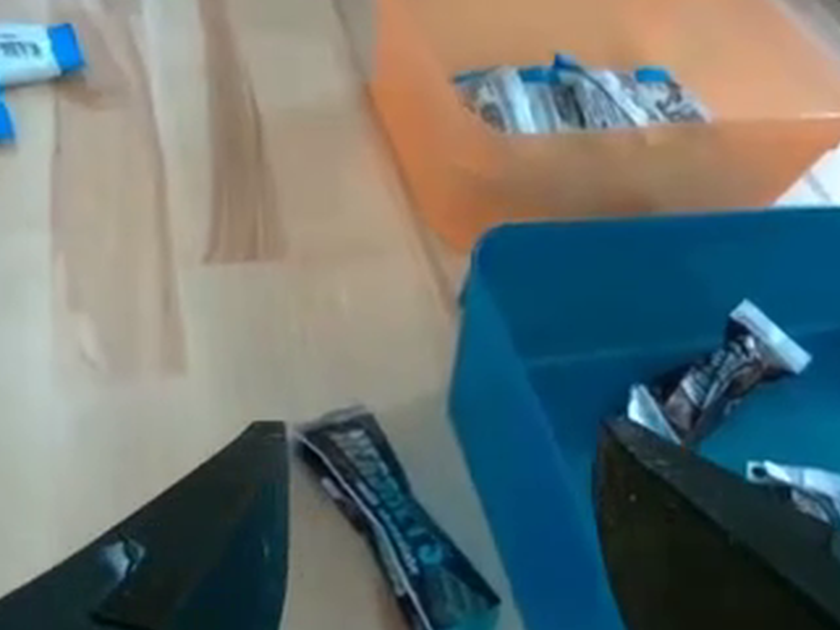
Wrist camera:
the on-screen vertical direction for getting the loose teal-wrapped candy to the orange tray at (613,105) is up
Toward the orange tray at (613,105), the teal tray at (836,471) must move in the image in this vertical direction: up.
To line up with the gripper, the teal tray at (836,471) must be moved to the left in this image.
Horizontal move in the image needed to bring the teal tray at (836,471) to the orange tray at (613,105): left.
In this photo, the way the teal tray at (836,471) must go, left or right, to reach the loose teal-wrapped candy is left.
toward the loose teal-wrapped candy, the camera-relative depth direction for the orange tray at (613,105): closer
